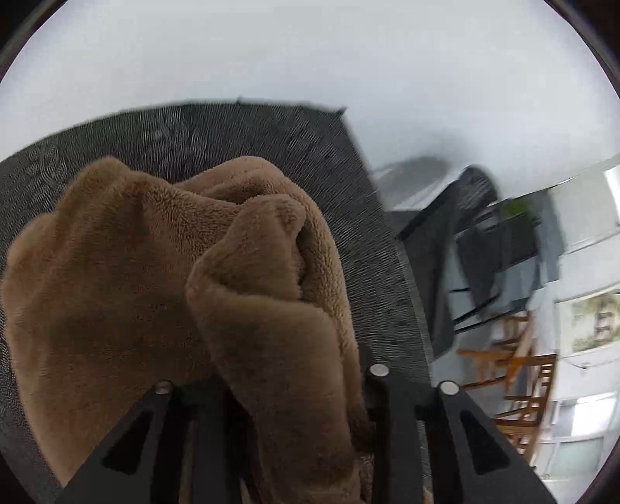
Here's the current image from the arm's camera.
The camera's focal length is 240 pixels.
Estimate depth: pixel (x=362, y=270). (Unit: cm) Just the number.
25.6
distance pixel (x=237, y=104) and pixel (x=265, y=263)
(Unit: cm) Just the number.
27.8
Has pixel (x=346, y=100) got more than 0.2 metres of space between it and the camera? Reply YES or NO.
YES.
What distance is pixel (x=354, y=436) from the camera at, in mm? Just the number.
67
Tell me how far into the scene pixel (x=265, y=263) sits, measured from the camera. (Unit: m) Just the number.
0.076
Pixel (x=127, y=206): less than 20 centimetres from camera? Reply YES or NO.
YES.
